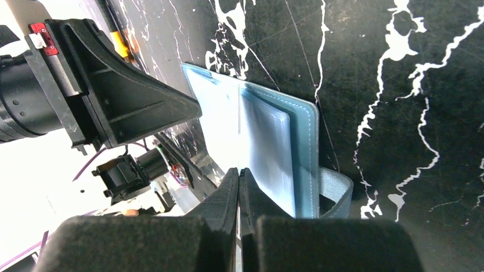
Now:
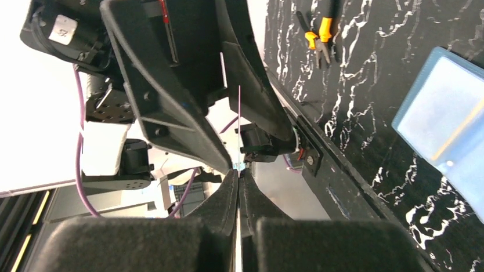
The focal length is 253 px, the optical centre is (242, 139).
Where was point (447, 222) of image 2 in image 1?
hidden
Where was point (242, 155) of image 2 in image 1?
[109, 199]
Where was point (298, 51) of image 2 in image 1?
hidden
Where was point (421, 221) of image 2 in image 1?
hidden
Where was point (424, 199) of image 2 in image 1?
hidden
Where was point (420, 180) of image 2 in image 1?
hidden
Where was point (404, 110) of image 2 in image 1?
hidden
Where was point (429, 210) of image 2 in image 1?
hidden
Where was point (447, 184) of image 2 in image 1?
hidden
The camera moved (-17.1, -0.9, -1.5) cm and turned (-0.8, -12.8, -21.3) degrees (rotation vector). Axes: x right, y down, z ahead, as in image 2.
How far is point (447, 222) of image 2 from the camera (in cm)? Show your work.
Same point in image 1: hidden, so can't triangulate
Estimated depth ≈ 26.9 cm
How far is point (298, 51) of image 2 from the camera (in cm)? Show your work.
Same point in image 1: hidden, so can't triangulate
Estimated depth ≈ 53.4 cm
